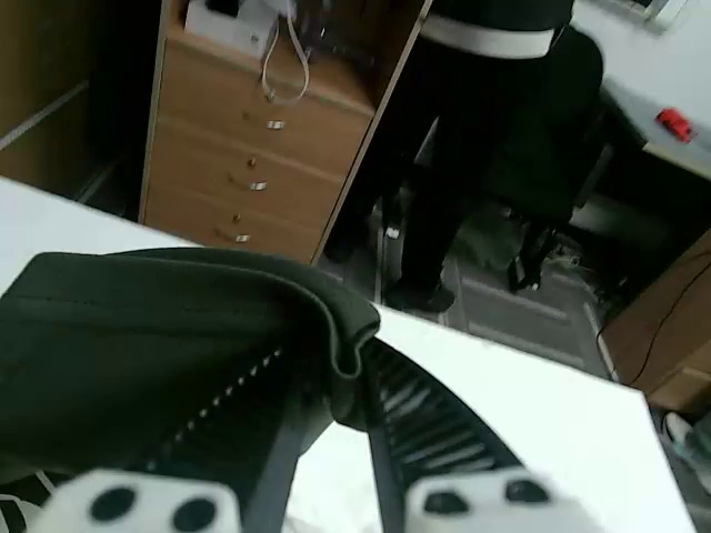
Does the camera see the spot at pixel 482,262 from a shorter distance than the spot at pixel 324,143? Return a boolean.

False

I'd like the distance from the camera to the spot at pixel 284,215. Answer in m. Number only.

1.51

Give me the depth of the spot at pixel 617,36. Answer in m. Number only.

2.08

does the camera sit more than 0.8 meters from the spot at pixel 460,373
Return a boolean.

False

If you measured straight from the spot at pixel 324,143 to the spot at pixel 460,373 with a ruler, what would you get? Answer in m. Number only.

0.95

